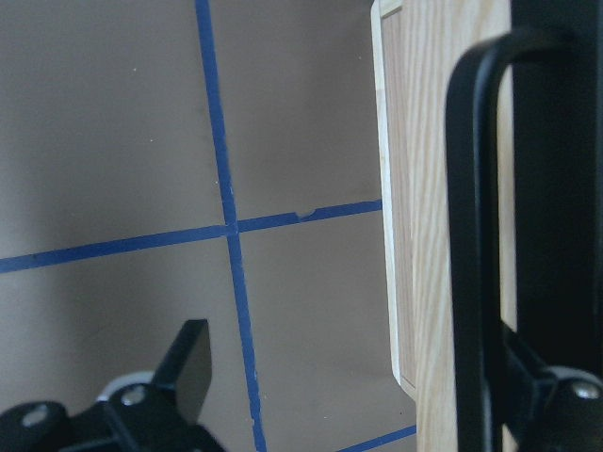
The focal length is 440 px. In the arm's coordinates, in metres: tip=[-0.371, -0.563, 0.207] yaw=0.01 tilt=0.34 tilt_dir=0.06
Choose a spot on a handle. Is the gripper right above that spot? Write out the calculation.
Handle: at (478, 72)
Going straight down, the gripper lands at: (245, 231)
Gap right in the picture ≈ 0.020 m
Gap up in the picture ≈ 0.084 m
Picture right, in the arm's axes = (cos(yaw), sin(yaw)) = (cos(0.01), sin(0.01)) = (1.000, 0.010)
Picture up, in the arm's axes = (-sin(yaw), cos(yaw)) = (-0.010, 1.000)
Move = gap right * picture right + gap up * picture up = 0.020 * (1.000, 0.010) + 0.084 * (-0.010, 1.000) = (0.019, 0.084) m
Target = tip + move = (-0.371, -0.563) + (0.019, 0.084) = (-0.352, -0.479) m
Length of the move = sqrt(0.019^2 + 0.084^2) = 0.086 m
Lined up (within 0.02 m)? 0.086 >= 0.02, so no
